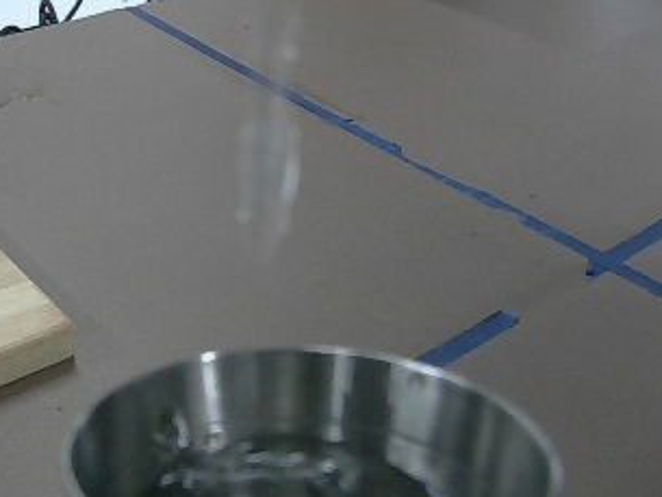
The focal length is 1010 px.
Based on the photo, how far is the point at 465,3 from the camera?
787 mm

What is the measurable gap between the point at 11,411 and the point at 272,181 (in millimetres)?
210

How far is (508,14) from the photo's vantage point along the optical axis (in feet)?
2.545

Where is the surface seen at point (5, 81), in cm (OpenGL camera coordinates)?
(-20.0, 10.3, -60.0)

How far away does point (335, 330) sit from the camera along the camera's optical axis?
429 mm

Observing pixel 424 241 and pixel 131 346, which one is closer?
pixel 131 346

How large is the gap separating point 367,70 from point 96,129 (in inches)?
7.59

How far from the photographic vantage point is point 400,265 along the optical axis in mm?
475

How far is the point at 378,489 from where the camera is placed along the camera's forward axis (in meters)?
0.129

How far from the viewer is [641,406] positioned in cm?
41.0

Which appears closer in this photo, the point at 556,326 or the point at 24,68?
the point at 556,326

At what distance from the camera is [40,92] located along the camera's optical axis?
59.3 cm

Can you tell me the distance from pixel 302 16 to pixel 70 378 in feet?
1.390

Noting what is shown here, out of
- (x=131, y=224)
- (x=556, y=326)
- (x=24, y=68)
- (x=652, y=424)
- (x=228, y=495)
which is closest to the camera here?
(x=228, y=495)

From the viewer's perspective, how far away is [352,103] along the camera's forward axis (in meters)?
0.619

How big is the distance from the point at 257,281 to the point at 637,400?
0.532 ft

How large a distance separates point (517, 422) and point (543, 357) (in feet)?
1.040

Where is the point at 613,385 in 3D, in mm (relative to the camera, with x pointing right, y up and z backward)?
(110, -54, -420)

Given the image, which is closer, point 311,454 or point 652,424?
point 311,454

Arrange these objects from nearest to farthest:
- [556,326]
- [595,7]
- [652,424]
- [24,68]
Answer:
[652,424] → [556,326] → [24,68] → [595,7]

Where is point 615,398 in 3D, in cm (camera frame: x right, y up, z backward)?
(11.0, -5.8, -41.3)

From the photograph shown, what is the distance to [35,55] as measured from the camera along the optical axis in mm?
636

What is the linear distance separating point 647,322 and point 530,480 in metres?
0.363
